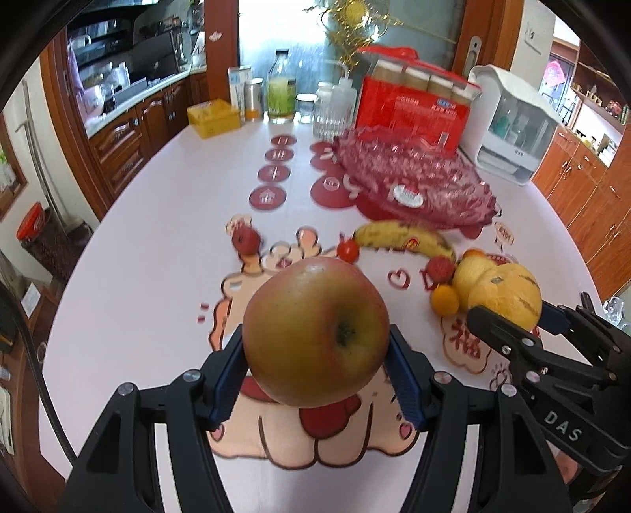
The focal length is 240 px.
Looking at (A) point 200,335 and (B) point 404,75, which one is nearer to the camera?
(A) point 200,335

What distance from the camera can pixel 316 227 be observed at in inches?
12.47

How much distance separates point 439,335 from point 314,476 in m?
0.195

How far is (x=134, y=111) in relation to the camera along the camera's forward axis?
2.983 ft

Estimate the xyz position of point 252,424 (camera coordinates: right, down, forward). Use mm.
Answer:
(-54, 138, 177)

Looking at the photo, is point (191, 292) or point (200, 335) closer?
point (200, 335)

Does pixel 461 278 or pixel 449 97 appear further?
pixel 449 97

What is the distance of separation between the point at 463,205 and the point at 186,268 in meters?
0.422

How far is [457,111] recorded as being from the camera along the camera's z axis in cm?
40.2

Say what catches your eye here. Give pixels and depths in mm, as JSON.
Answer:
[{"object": "red-green apple", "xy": [315, 332], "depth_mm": 79}]

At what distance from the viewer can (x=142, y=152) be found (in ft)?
3.670

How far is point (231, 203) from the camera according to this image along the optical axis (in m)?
0.334

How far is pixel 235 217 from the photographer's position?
12.55 inches

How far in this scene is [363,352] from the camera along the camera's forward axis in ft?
0.287

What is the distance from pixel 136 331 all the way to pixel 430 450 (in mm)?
285

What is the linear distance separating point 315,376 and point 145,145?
1.704 metres

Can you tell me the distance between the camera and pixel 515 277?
0.112 m

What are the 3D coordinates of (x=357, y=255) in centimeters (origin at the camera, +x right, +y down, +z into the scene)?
(5.0, -1.4, 27.6)
